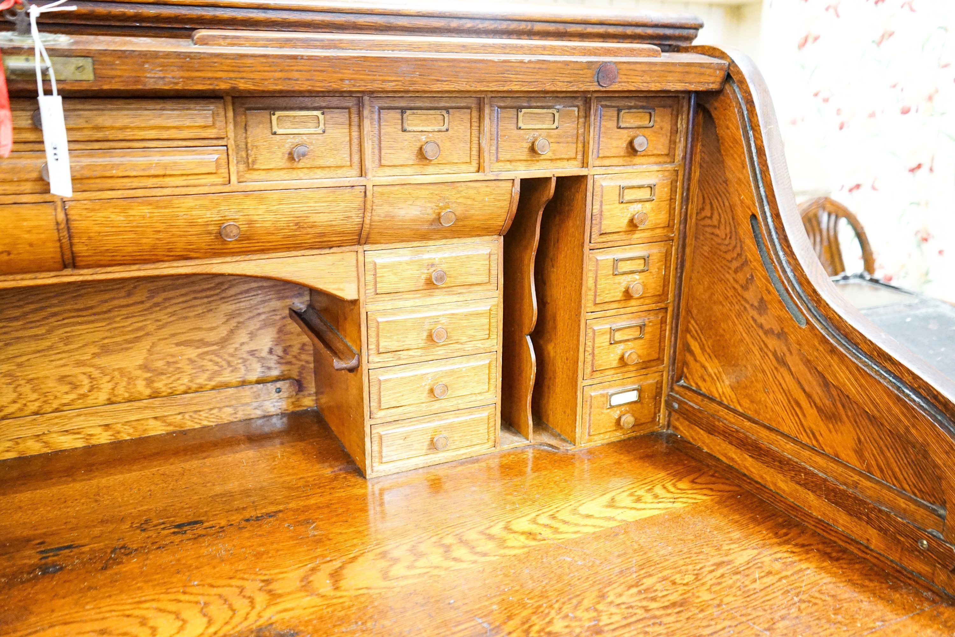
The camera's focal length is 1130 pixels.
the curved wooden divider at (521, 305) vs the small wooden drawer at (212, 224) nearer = small wooden drawer
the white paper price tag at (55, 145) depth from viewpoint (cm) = 91.7
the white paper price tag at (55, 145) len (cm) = 8.2
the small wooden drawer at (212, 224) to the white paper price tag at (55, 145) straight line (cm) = 15.0
